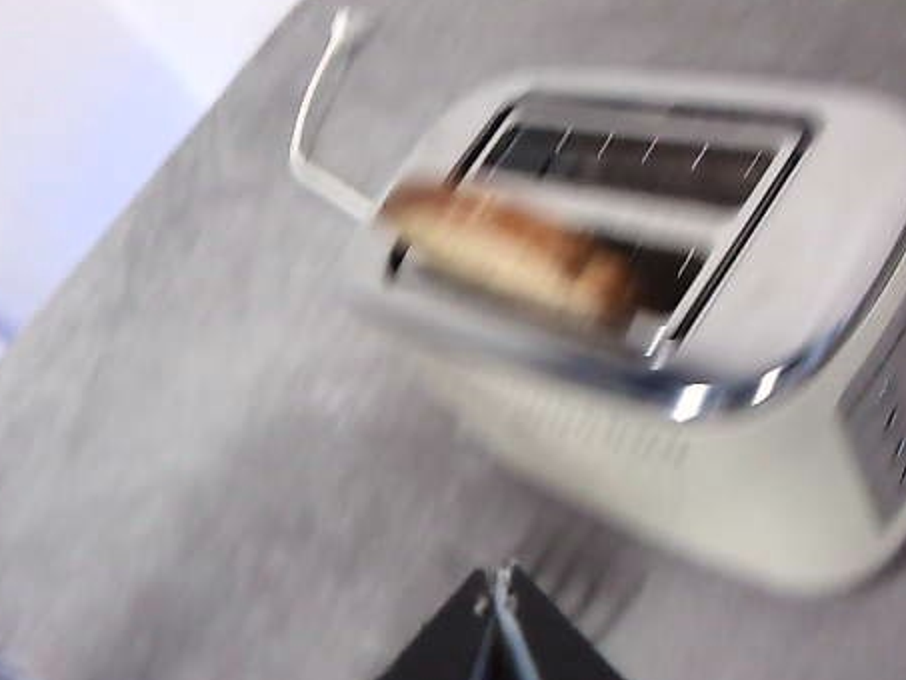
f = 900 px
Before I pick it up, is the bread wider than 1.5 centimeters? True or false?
true

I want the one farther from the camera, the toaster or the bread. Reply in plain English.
In this photo, of the toaster and the bread, the more distant one is the bread.

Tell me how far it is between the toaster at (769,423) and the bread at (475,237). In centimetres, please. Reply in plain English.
distance from the toaster at (769,423) to the bread at (475,237) is roughly 13.8 centimeters

